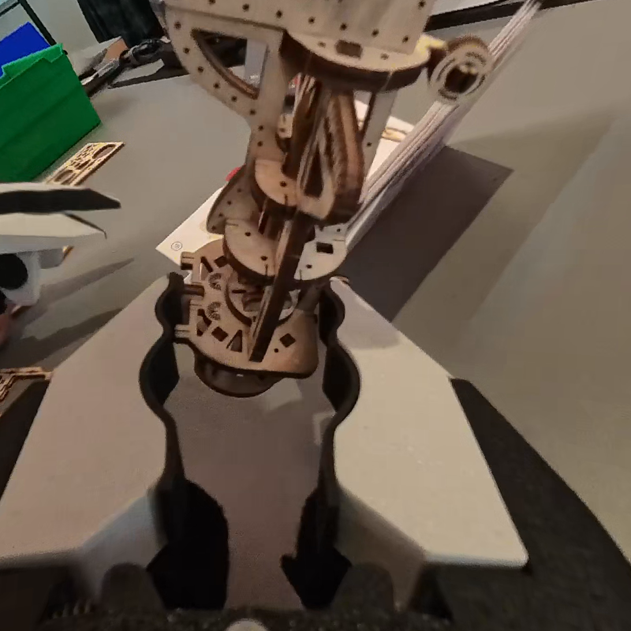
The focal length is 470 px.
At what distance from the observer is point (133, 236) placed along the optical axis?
0.365 metres

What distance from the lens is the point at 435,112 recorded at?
189 millimetres

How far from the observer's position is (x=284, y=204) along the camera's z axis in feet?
0.309

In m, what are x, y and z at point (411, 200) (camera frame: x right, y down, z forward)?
(0.051, -0.064, 0.274)

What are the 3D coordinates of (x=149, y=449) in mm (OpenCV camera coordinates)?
(-28, 23, 74)

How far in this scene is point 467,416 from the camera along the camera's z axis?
0.288ft

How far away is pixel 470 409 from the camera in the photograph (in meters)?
0.090

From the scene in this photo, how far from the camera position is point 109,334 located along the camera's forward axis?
0.331 feet

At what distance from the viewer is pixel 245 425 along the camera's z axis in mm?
204

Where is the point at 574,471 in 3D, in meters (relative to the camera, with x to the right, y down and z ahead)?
(0.078, 0.049, 0.154)

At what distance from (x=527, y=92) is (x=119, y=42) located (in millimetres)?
930

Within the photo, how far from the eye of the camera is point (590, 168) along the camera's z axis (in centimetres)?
24.3

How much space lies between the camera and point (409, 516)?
6.9 cm
